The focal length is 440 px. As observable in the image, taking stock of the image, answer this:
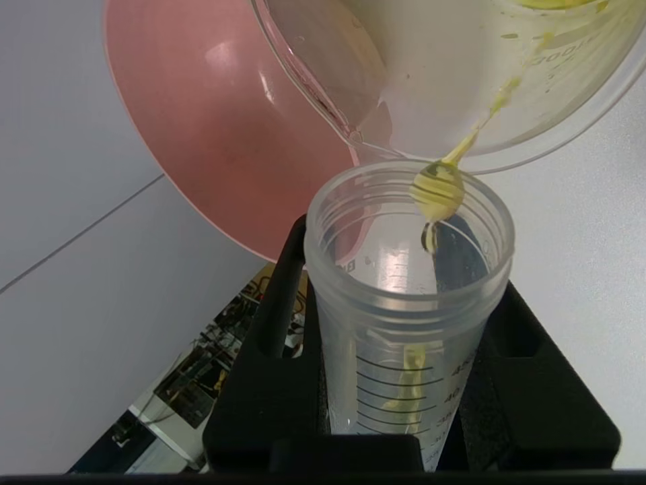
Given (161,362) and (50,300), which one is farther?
(161,362)

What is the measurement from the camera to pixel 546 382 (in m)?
0.071

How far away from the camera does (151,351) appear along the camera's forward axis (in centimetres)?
61.9

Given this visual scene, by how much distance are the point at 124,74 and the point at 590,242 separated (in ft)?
0.806

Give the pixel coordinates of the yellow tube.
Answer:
[407,282]

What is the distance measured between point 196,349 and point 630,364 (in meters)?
2.688

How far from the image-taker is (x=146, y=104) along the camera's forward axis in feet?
0.768

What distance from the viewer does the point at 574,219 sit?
206mm

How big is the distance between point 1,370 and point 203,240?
24.4cm

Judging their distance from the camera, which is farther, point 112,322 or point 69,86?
point 112,322

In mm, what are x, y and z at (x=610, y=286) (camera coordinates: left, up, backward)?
(-150, -23, -217)

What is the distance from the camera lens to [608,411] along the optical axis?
0.281 metres

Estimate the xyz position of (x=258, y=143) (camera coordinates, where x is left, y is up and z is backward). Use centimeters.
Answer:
(3.9, 6.1, -27.0)

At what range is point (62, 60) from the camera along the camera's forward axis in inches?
10.48

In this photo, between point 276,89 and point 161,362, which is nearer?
point 276,89

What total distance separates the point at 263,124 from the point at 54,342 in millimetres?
311

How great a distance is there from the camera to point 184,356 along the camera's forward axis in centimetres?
266.8

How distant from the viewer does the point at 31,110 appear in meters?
0.269
